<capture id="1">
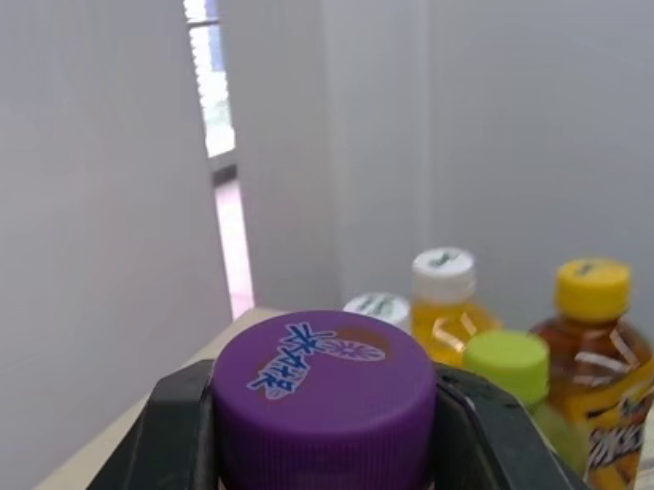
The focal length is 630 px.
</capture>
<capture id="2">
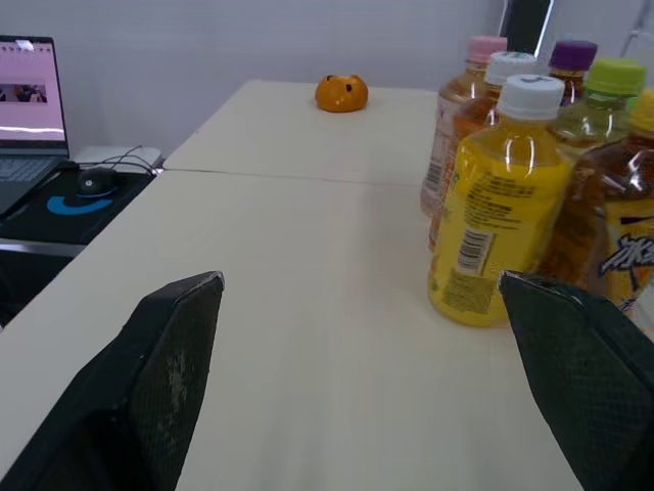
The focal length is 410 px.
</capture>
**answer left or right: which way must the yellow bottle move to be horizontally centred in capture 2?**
left

